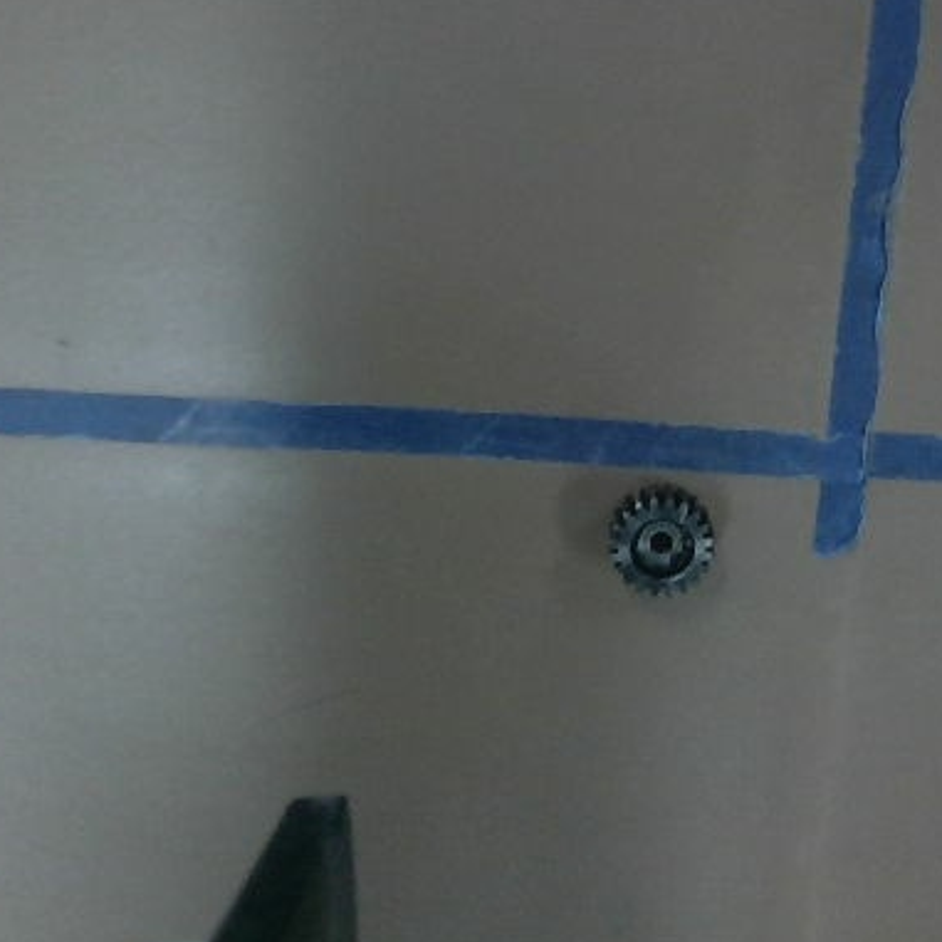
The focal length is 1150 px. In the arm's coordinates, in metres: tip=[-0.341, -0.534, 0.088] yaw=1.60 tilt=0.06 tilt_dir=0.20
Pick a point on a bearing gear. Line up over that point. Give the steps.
Bearing gear: pixel (661, 535)
Going straight down, the gripper lands at: (660, 597)
Error right in the image: about 0.000 m
Error up in the image: about 0.015 m
Image right, in the arm's axes = (cos(yaw), sin(yaw)) = (cos(1.60), sin(1.60)) = (-0.029, 1.000)
Image up, in the arm's axes = (-sin(yaw), cos(yaw)) = (-1.000, -0.029)
Move = error right * image right + error up * image up = 0.000 * (-0.029, 1.000) + 0.015 * (-1.000, -0.029) = (-0.015, 0.000) m
Target = tip + move = (-0.341, -0.534) + (-0.015, 0.000) = (-0.356, -0.534) m
Length of the move = sqrt((-0.015)^2 + 0.000^2) = 0.015 m
Already lined up (within 0.02 m)? 0.015 < 0.02, so yes
